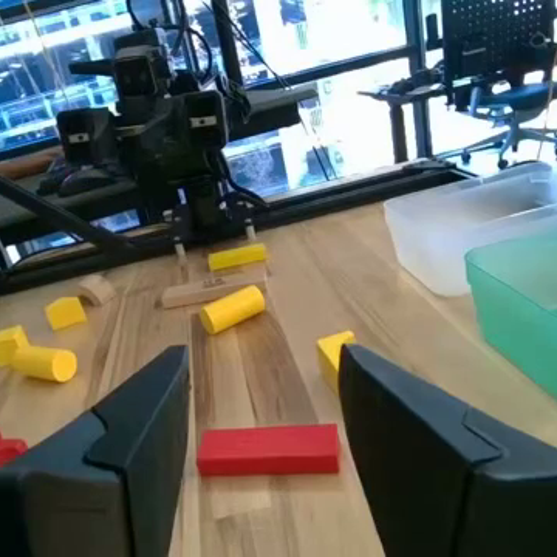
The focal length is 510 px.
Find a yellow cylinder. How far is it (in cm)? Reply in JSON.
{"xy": [239, 307], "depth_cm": 49.6}
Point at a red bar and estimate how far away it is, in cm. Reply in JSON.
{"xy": [297, 449], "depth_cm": 31.2}
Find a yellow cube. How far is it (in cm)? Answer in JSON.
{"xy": [64, 311], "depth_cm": 58.8}
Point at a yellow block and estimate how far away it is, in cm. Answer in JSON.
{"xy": [325, 350], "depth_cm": 37.6}
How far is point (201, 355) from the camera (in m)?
0.465
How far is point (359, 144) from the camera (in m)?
3.372
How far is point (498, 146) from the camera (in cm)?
304.7
